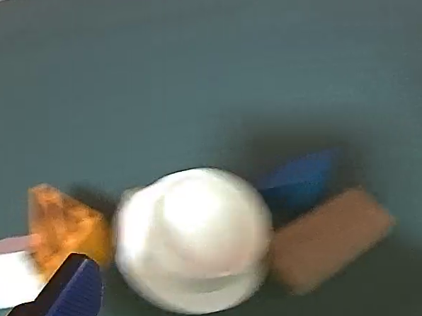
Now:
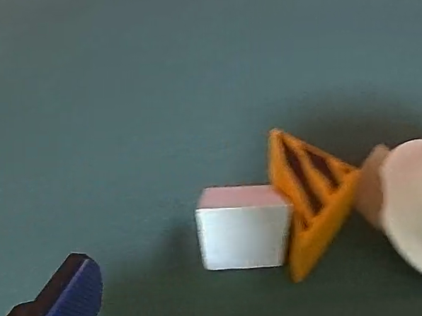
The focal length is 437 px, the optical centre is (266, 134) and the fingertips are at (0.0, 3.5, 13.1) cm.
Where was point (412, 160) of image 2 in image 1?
[145, 204]
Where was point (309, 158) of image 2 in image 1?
[53, 210]
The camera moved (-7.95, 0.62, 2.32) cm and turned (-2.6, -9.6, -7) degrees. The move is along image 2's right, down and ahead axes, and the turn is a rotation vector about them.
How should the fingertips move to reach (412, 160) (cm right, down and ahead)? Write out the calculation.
Same point in image 1: (145, 204)
Lens distortion: small
With the camera's turn undone = (145, 204) rotated by (2.6, 9.6, 7) degrees = (215, 172)
Disparity in x = 215 − 412 = -197 px
Pixels from centre = 215 − 266 = -51 px
Depth = (focal length × move right − pixels from centre × move ahead) / disparity = (437 × (-7.95) − (-51) × 2.32) / (-197) = (-3474.15 − (-118.32)) / (-197) = -3355.83 / (-197) = 17.0 cm
Right of the camera ≈ 5.9 cm
Down from the camera ≈ 1.1 cm
From the fingertips = (right, down, depth) − fingertips = (5.9, 1.1, 17.0) − (0.0, 3.5, 13.1) = (5.9, -2.4, 3.9) cm
Would the fingertips close on that exact spot? no
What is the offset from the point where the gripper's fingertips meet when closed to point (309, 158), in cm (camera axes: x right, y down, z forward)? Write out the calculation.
Same point in image 1: (53, 210)
Lens distortion: too large to triangulate
Depth ≈ 16.5 cm
Right of the camera = (x − centre x) × depth / focal length = (309 − 266) × 16.5 / 437 = 1.6 cm
Down from the camera = (y − centre y) × depth / focal length = (158 − 134) × 16.5 / 437 = 0.9 cm
From the fingertips = (right, down, depth) − fingertips = (1.6, 0.9, 16.5) − (0.0, 3.5, 13.1) = (1.6, -2.6, 3.4) cm
Would the fingertips close on that exact spot? no
